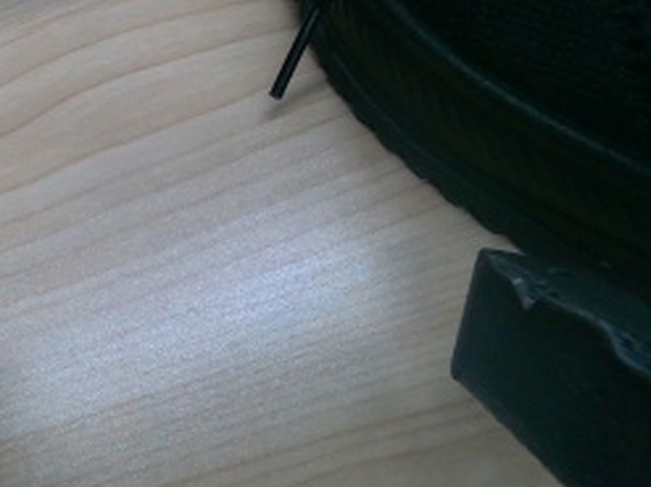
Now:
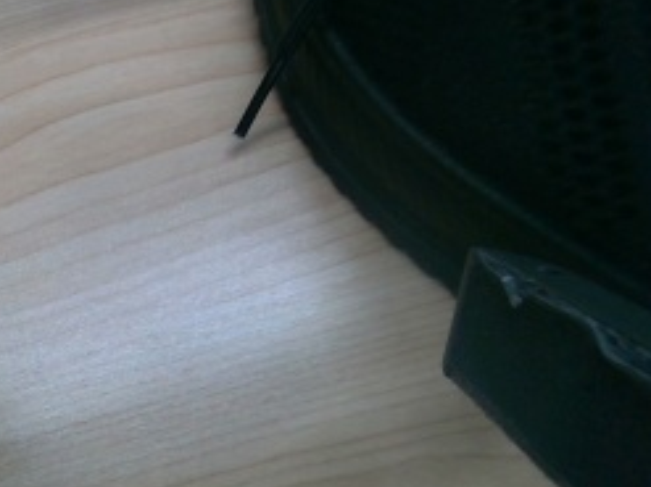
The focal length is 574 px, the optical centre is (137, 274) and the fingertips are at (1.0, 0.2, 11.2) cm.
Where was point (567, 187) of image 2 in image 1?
out of view
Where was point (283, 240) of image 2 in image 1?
[329, 202]
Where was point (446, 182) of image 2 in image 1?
[510, 125]
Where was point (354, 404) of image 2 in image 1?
[419, 373]
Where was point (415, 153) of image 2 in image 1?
[472, 96]
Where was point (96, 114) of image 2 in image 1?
[121, 83]
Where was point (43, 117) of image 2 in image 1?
[65, 89]
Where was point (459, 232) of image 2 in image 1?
[528, 178]
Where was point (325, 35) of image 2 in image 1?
out of view
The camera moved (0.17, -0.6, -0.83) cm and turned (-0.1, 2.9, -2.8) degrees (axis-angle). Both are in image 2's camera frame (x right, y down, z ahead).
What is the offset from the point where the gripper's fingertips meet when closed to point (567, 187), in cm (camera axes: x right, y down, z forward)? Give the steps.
Same point in image 1: out of view, so can't triangulate
Depth ≈ 10.1 cm
Right of the camera ≈ 7.7 cm
Down from the camera ≈ -1.6 cm
From the fingertips = (right, down, depth) - fingertips = (7.7, -1.6, 10.1) - (1.0, 0.2, 11.2) = (6.7, -1.8, -1.1) cm
Is that point where the fingertips would close? no
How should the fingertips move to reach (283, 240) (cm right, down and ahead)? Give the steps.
Same point in image 1: (329, 202)
Lens distortion: small
Without the rotation = (329, 202) rotated by (0.1, -2.9, 2.8) degrees = (300, 211)
Parallax in y = 211 - 240 = -29 px
Pixels from centre = 211 - 274 = -63 px
Depth = (focal length × move down - pixels from centre × move ahead) / parallax = (574 × (-0.6) - (-63) × (-0.83)) / (-29) = (-344.4 - 52.29) / (-29) = -396.69 / (-29) = 13.7 cm
Right of the camera = (x - centre x) × depth / focal length = (283 - 137) × 13.7 / 574 = 3.5 cm
Down from the camera = (y - centre y) × depth / focal length = (240 - 274) × 13.7 / 574 = -0.8 cm
From the fingertips = (right, down, depth) - fingertips = (3.5, -0.8, 13.7) - (1.0, 0.2, 11.2) = (2.5, -1.0, 2.5) cm
Is that point where the fingertips would close? no
